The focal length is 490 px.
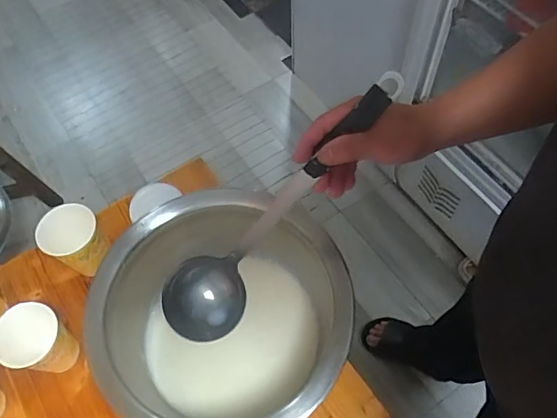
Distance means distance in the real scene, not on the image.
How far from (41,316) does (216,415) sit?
24.6cm

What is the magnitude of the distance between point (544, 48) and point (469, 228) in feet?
3.15

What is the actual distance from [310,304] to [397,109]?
0.31 m

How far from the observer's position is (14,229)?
1580 mm

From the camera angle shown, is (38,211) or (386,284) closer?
(386,284)

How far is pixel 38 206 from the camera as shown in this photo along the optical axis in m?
1.61

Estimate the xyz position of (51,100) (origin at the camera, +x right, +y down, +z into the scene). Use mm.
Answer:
(-834, -399, 1818)

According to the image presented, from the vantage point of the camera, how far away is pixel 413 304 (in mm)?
1387

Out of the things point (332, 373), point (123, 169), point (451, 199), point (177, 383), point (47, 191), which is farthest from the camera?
point (123, 169)

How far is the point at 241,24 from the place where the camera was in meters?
2.04

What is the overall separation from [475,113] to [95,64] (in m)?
1.73

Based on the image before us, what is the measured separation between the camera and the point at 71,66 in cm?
189.7

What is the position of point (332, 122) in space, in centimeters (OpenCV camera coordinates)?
(5.1, -8.2, 46.8)

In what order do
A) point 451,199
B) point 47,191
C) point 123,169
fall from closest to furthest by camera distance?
1. point 451,199
2. point 47,191
3. point 123,169

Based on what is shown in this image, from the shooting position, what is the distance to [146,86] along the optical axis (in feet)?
5.88

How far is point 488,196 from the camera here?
46.72 inches

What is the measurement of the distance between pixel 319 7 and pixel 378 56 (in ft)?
1.21

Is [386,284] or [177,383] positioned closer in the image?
[177,383]

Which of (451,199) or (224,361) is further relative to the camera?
(451,199)

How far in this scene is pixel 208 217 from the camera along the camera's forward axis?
0.64m

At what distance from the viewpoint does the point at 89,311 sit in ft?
1.76

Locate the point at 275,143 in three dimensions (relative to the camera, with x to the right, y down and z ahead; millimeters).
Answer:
(-10, -223, 1683)

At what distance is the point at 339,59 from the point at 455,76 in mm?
953
